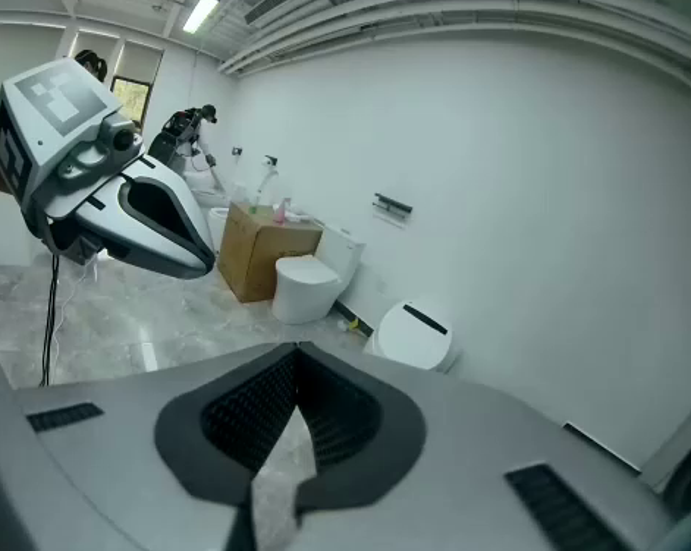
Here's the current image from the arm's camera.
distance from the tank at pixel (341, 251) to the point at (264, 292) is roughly seventy-two centimetres
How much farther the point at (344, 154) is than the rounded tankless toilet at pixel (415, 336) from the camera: sixty-two centimetres.
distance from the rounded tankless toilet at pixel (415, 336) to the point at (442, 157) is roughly one hundred twenty-three centimetres
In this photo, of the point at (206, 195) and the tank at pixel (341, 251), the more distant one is the point at (206, 195).
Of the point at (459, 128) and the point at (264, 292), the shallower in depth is the point at (459, 128).
